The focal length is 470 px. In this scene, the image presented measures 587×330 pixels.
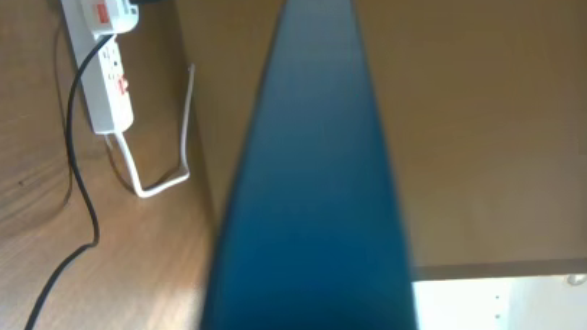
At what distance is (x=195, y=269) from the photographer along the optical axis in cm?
80.4

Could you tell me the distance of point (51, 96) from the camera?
0.44 meters

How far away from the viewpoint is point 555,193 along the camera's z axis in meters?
0.87

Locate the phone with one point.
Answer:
(311, 201)

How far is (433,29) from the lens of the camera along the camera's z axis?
80.7 centimetres

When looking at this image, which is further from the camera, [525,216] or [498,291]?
[498,291]

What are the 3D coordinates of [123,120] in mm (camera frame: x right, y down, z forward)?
(-186, -48, 528)

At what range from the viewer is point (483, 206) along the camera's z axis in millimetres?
890

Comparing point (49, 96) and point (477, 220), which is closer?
point (49, 96)

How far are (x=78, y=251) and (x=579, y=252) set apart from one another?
0.90 meters

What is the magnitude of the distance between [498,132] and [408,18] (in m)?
0.27

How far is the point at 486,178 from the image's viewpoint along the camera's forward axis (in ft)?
2.87

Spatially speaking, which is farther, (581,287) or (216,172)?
(581,287)

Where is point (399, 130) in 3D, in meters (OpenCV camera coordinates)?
(0.198, -0.063, 0.862)

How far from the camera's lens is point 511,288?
303.0cm

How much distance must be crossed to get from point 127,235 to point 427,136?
552 millimetres

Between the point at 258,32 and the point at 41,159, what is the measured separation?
1.685 feet

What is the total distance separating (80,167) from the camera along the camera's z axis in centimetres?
47.1
